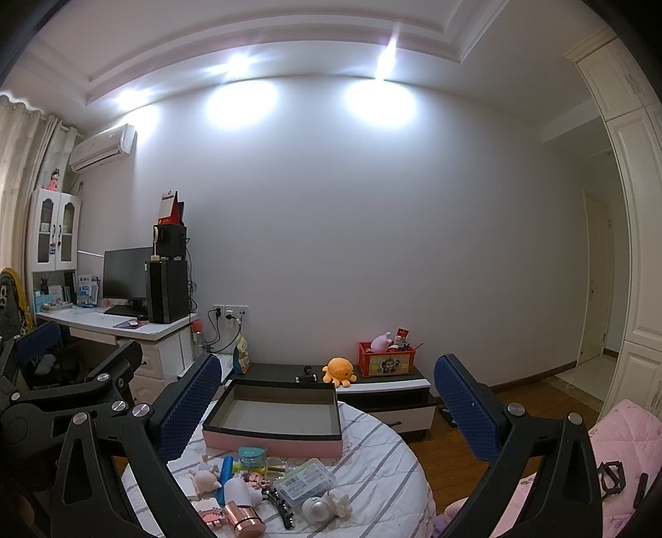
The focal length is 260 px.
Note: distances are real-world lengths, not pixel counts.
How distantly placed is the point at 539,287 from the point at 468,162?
1275mm

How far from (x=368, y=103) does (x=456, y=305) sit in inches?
64.10

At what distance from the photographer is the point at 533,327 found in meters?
1.73

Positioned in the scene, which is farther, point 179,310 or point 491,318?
point 491,318

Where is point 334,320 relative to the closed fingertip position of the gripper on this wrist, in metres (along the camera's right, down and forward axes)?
(0.053, 0.197, 1.508)

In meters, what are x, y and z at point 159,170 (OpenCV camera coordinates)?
(-1.273, -0.869, 1.511)

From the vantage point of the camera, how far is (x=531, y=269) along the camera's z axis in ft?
5.53

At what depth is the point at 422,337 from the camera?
1677mm

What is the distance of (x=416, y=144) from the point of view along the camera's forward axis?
158.0 centimetres

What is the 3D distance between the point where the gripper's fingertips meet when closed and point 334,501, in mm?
313

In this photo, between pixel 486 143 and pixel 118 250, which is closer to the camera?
pixel 118 250

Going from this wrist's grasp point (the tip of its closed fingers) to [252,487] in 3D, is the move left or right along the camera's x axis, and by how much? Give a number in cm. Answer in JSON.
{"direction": "left", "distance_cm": 11.4}

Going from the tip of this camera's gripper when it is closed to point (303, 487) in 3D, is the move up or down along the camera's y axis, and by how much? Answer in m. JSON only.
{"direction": "down", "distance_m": 0.275}

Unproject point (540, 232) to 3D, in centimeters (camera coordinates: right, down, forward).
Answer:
(194.4, -46.2, 166.7)

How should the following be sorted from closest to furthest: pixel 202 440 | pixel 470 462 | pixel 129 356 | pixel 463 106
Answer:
pixel 129 356 → pixel 202 440 → pixel 470 462 → pixel 463 106

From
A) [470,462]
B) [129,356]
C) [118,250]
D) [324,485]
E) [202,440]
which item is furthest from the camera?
[118,250]

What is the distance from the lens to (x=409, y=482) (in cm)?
32.6

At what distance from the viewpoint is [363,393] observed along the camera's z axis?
1285mm

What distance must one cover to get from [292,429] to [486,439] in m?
0.54

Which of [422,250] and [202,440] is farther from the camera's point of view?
[422,250]

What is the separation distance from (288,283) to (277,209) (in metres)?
0.48

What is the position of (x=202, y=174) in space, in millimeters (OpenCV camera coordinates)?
(-863, -766, 1533)

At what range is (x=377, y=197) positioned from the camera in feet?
5.24

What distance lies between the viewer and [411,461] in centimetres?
38.7

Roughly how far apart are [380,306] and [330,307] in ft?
1.08

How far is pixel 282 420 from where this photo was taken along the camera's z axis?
539mm

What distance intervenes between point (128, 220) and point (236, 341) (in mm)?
1300
